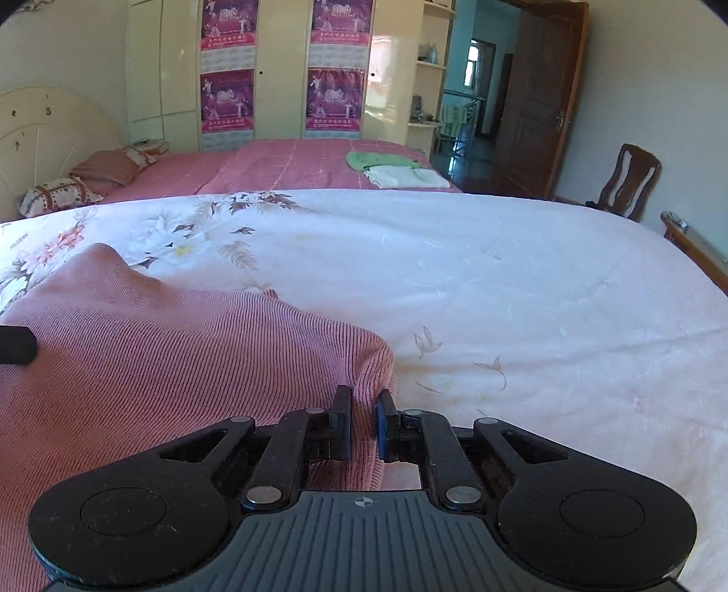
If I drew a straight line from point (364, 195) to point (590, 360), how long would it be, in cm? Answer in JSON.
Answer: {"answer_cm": 29.7}
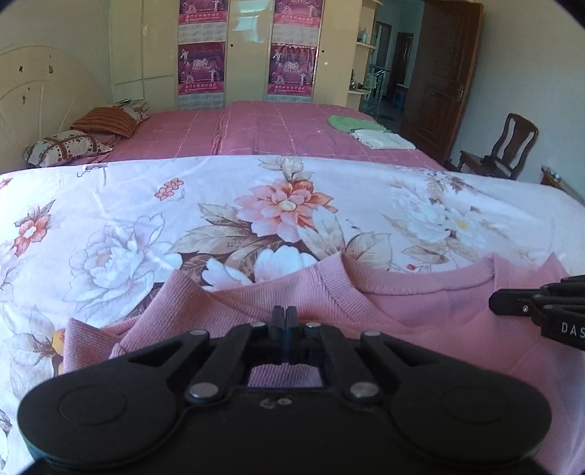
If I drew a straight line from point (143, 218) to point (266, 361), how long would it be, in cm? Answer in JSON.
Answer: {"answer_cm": 18.6}
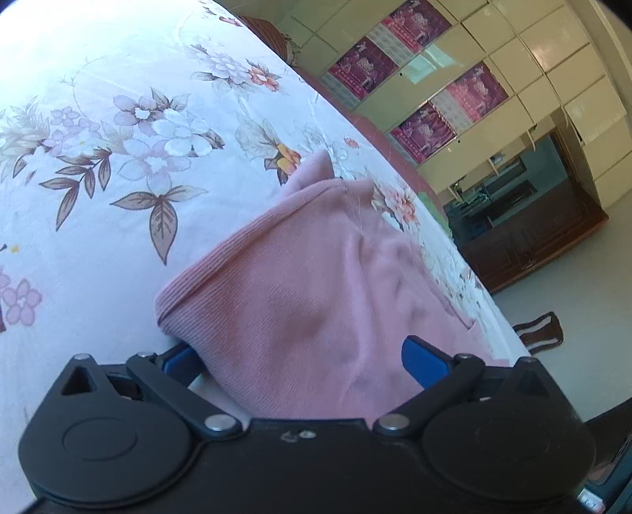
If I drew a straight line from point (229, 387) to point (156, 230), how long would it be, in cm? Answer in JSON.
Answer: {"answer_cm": 9.3}
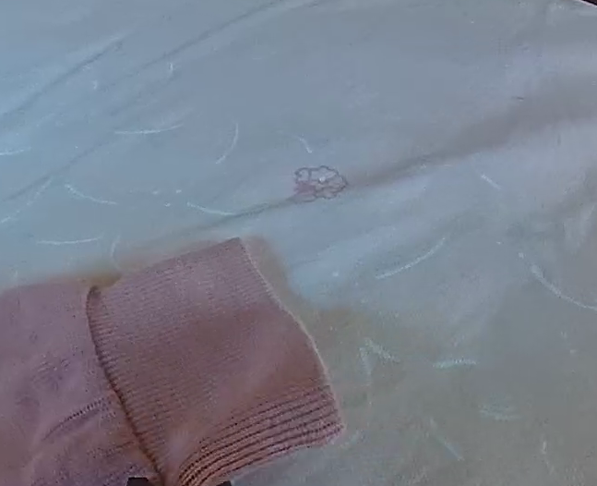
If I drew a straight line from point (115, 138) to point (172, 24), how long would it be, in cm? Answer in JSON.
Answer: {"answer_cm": 10.6}
